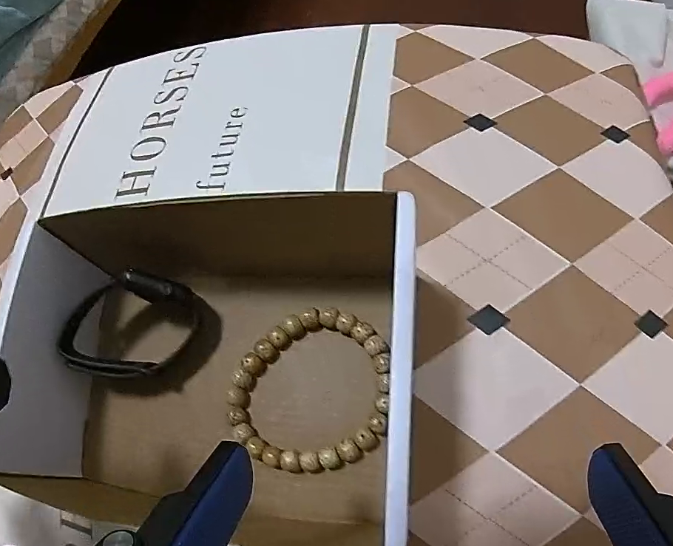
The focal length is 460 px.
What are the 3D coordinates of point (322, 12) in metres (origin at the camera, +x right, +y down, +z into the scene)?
(-0.063, -0.653, 1.015)

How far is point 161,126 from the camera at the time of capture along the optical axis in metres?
0.289

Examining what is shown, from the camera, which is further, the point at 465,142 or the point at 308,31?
the point at 308,31

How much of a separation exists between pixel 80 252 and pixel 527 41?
30.6 cm

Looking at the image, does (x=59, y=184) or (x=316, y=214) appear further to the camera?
(x=59, y=184)

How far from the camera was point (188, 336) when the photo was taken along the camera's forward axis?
0.209 meters

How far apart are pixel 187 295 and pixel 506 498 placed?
166 mm

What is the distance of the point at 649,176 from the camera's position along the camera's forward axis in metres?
0.212

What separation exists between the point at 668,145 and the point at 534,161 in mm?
417

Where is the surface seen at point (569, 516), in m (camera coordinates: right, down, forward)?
(0.096, 0.103, 0.155)

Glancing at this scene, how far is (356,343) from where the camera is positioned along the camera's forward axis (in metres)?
0.202

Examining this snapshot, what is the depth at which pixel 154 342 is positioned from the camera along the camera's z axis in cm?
22.2

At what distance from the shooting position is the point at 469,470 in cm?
17.3

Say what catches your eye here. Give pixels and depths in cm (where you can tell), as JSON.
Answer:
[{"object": "open cardboard box", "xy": [401, 353], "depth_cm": 12.8}, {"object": "diamond-patterned table", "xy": [541, 235], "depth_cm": 20.9}, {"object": "black band bracelet", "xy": [127, 331]}, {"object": "wooden bead bracelet", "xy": [308, 390]}]

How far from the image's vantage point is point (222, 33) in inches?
41.34

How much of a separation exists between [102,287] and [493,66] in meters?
0.262

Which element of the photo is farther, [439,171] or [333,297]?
[439,171]

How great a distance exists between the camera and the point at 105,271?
23.0 cm
